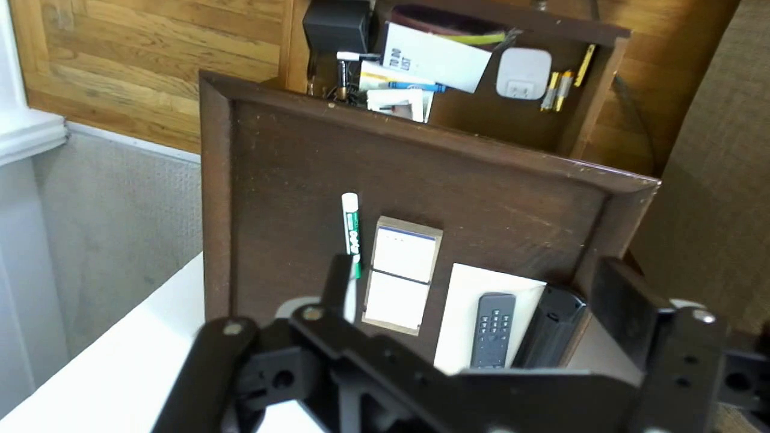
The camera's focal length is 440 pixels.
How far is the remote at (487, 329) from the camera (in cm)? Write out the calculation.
Real size ≈ 4.4 cm
Edges: (474, 328), (509, 333)
Size in pixels = sqrt((509 - 474)^2 + (333 - 328)^2) = 35 px
Distance from the camera = focal length * real size / size in pixels = 440 * 4.4 / 35 = 55.3 cm
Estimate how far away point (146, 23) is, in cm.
124.9
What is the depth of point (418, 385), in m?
0.083
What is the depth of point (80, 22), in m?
1.288
